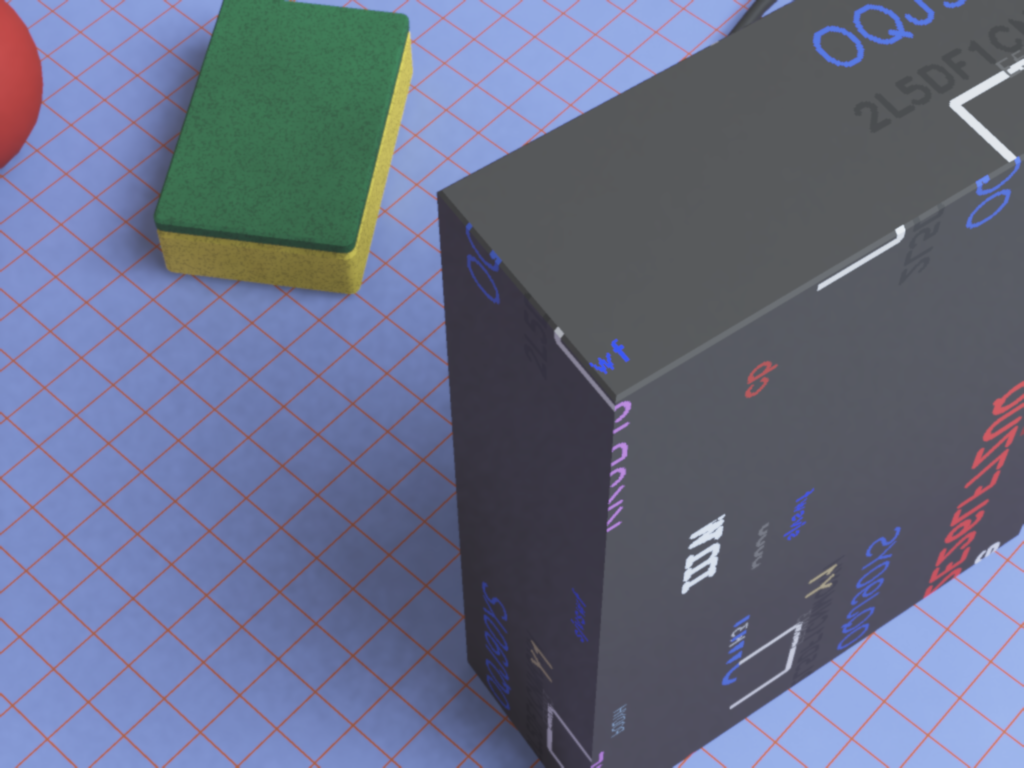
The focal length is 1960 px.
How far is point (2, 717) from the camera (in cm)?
55.3
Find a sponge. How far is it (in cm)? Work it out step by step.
Position in the image: (287, 145)
Edges: (185, 117), (389, 167)
Size in the image = sqrt((389 - 185)^2 + (167 - 117)^2) = 210 px
Physical size: about 6.8 cm
Distance = focal length * physical size / size in the image = 1960 * 6.8 / 210 = 63.5 cm
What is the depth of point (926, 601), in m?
0.570
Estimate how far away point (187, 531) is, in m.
0.584
